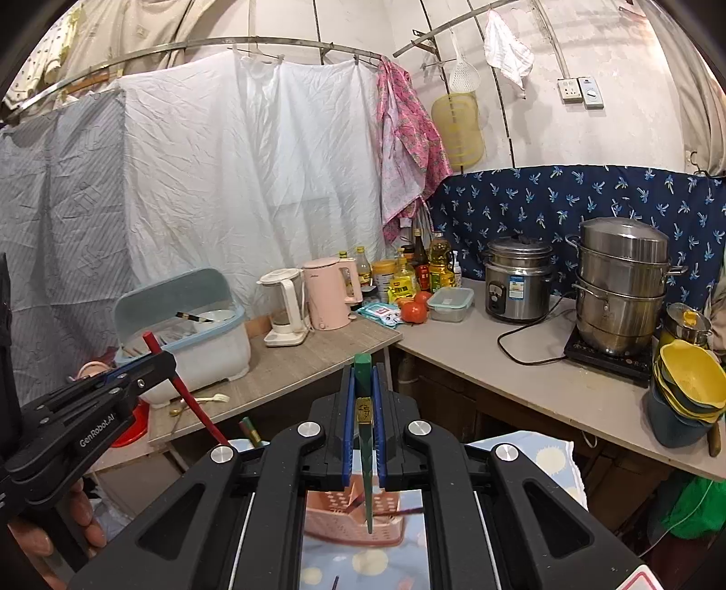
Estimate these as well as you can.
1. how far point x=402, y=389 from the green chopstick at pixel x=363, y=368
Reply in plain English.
From point x=402, y=389 to the green chopstick at pixel x=363, y=368 it is 102.9 cm.
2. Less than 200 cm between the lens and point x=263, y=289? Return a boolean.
true
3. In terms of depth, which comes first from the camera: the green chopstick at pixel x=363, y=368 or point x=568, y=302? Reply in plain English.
Between point x=568, y=302 and the green chopstick at pixel x=363, y=368, the nearer to the camera turns out to be the green chopstick at pixel x=363, y=368.
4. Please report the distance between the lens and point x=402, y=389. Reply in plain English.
The distance from the camera to point x=402, y=389 is 108.5 cm.
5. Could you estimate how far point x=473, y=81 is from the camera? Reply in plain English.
Point x=473, y=81 appears at a camera distance of 91.0 cm.
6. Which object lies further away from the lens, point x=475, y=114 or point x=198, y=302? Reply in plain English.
Of the pair point x=475, y=114 and point x=198, y=302, the one farther out is point x=475, y=114.
